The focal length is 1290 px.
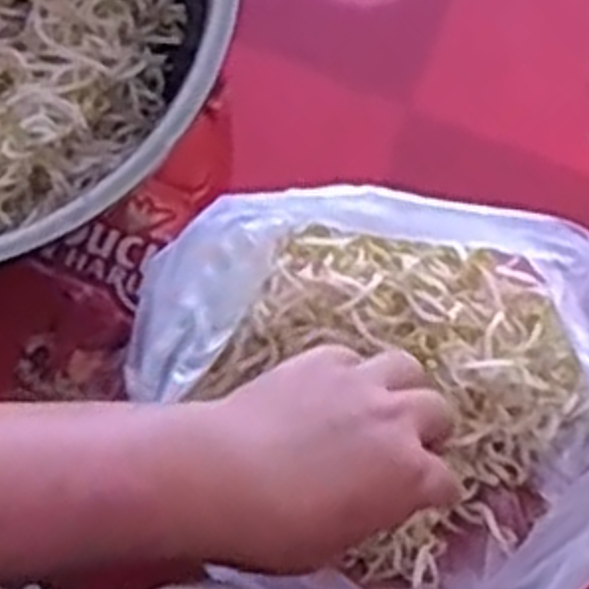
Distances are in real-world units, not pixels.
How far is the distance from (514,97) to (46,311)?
10.84 inches

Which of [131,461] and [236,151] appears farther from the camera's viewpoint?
[236,151]

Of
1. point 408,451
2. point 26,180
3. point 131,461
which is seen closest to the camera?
point 131,461

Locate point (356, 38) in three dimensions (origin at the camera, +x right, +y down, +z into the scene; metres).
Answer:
(0.034, -0.141, 0.705)

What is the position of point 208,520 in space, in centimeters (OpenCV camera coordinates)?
(-3.0, 7.8, 45.6)

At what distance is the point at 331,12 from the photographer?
0.708m

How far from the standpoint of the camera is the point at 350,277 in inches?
23.83

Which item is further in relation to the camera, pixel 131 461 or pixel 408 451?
pixel 408 451

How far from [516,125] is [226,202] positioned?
0.193 m

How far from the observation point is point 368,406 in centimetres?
50.0

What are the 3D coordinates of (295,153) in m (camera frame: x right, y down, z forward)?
(0.001, -0.075, 0.685)

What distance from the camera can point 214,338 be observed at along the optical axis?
22.63 inches

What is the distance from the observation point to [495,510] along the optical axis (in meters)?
0.617

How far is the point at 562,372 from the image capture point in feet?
2.092

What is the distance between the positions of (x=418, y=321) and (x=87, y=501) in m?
0.219

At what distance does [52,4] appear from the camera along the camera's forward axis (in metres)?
0.659

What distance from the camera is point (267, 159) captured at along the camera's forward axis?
2.233ft

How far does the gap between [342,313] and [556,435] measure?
126 mm

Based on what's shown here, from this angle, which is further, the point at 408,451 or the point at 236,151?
the point at 236,151

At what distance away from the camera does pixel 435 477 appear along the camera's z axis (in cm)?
49.6

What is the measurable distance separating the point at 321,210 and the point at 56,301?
0.151 meters

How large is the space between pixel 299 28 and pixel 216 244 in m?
0.170

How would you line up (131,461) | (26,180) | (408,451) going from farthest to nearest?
(26,180) → (408,451) → (131,461)
